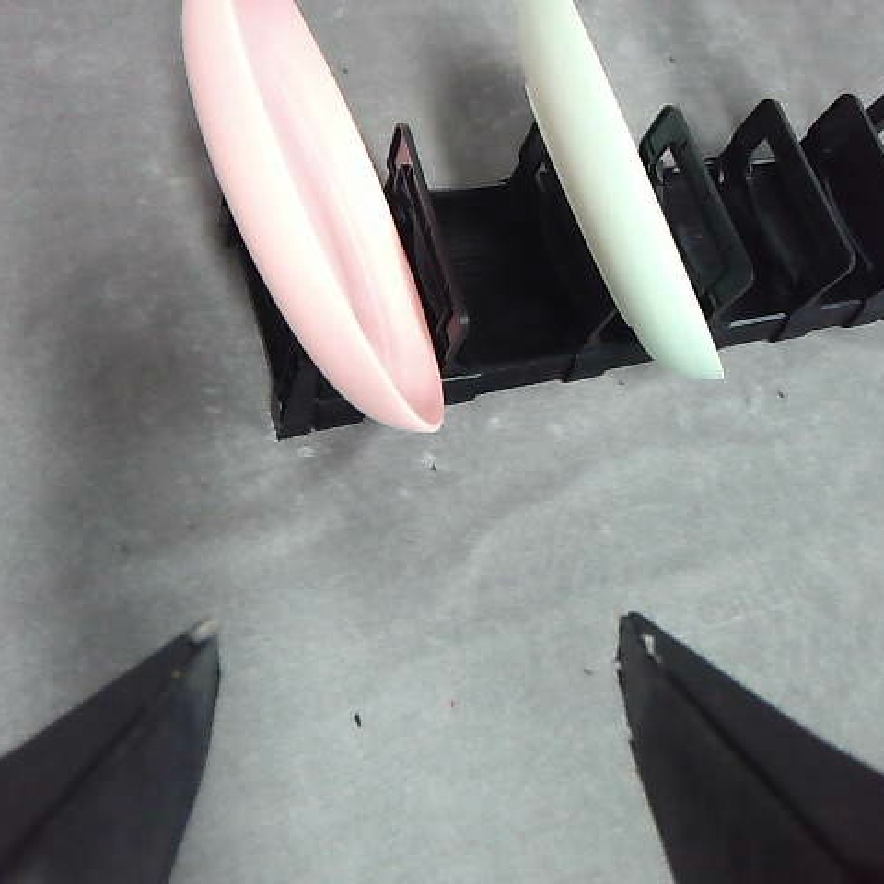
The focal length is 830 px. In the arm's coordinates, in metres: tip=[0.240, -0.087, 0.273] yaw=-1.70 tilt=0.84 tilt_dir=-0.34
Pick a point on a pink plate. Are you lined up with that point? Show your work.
Pink plate: at (336, 286)
Where the gripper would land, going straight down: (285, 779)
Offset right in the picture ≈ -0.007 m (as if seen from straight overhead; perspective puts the point's pixel right of the landing spot)
Offset up in the picture ≈ 0.131 m
Picture right, in the arm's axes = (cos(yaw), sin(yaw)) = (cos(-1.70), sin(-1.70)) = (-0.129, -0.992)
Picture up, in the arm's axes = (-sin(yaw), cos(yaw)) = (0.992, -0.129)
Move = offset right × picture right + offset up × picture up = -0.007 × (-0.129, -0.992) + 0.131 × (0.992, -0.129) = (0.131, -0.010) m
New position = tip + move = (0.240, -0.087) + (0.131, -0.010) = (0.371, -0.097) m
Length of the move = √(0.131² + (-0.010)²) = 0.131 m
Lined up (within 0.02 m)? 0.131 ≥ 0.02, so no
